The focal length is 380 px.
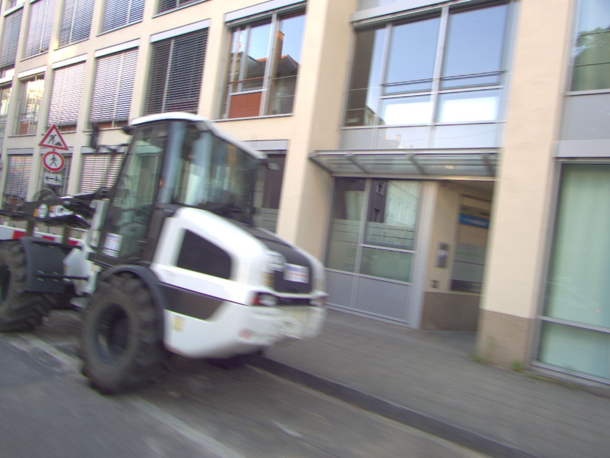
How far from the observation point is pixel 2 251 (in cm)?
536

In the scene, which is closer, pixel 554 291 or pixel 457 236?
pixel 554 291

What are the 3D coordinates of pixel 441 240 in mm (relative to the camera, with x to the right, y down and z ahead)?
(2771, 225, 7512)

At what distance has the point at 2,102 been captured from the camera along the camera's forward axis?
18.3 meters

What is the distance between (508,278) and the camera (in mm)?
5535

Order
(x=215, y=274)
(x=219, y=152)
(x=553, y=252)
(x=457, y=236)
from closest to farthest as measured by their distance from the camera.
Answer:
1. (x=215, y=274)
2. (x=219, y=152)
3. (x=553, y=252)
4. (x=457, y=236)

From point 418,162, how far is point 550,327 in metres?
3.50

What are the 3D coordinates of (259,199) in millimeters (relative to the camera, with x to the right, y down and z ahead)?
(-530, -333, 4432)

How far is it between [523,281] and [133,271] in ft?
16.9

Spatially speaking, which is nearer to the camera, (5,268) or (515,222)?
(5,268)

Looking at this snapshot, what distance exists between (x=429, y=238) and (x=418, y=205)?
2.37 feet

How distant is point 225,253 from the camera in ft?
10.3

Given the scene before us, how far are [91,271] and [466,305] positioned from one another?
6830mm

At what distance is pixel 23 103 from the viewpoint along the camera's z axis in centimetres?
1679

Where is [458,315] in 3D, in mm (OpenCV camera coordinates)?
(3214, 1733, 7692)

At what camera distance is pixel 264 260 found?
3080 mm

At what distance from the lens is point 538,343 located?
5.36m

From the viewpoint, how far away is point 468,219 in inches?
303

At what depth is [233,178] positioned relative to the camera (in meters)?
3.90

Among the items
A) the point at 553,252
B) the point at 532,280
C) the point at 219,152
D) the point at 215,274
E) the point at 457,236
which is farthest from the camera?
the point at 457,236

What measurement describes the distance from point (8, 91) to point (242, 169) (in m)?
21.0

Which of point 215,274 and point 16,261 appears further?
point 16,261

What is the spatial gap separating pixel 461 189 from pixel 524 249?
2.47 m
